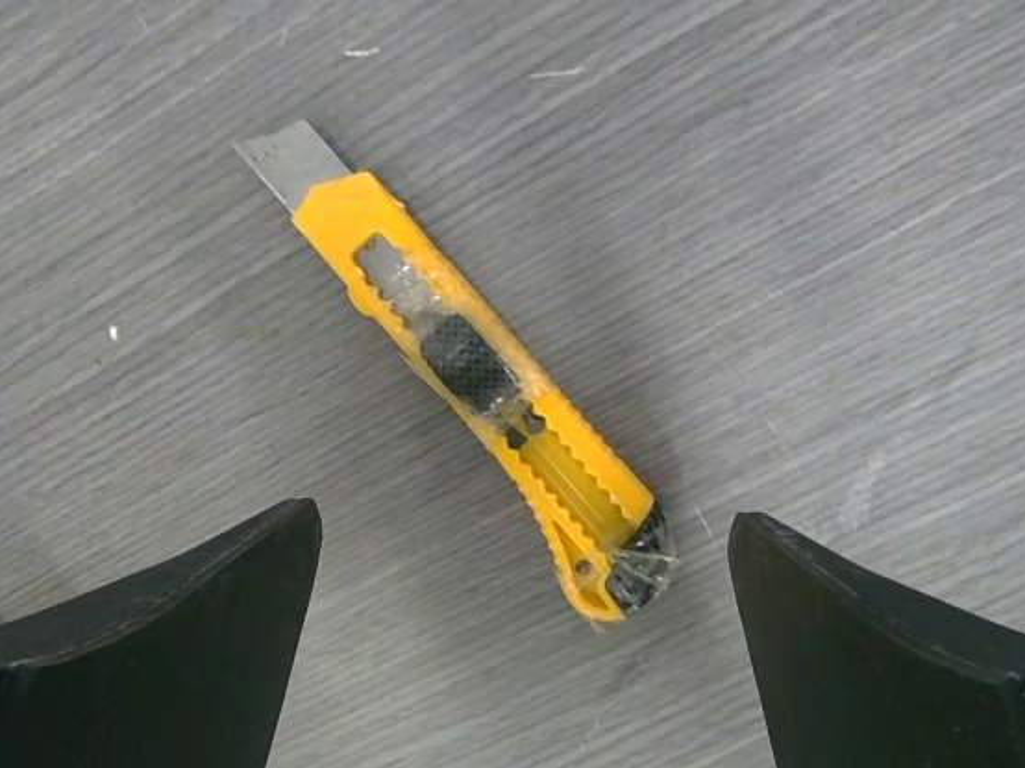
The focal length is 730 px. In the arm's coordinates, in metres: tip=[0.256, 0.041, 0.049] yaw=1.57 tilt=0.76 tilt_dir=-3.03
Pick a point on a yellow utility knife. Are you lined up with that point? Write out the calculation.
Yellow utility knife: at (598, 517)
Going straight down, the gripper lands at: (534, 504)
Gap right in the image: about 0.016 m
Gap up in the image: about -0.002 m
Image right, in the arm's axes = (cos(yaw), sin(yaw)) = (cos(1.57), sin(1.57)) = (0.001, 1.000)
Image up, in the arm's axes = (-sin(yaw), cos(yaw)) = (-1.000, 0.001)
Move = gap right * image right + gap up * image up = 0.016 * (0.001, 1.000) + (-0.002) * (-1.000, 0.001) = (0.002, 0.016) m
Target = tip + move = (0.256, 0.041) + (0.002, 0.016) = (0.258, 0.057) m
Distance to move = sqrt(0.002^2 + 0.016^2) = 0.016 m
Lined up (within 0.02 m)? 0.016 < 0.02, so yes
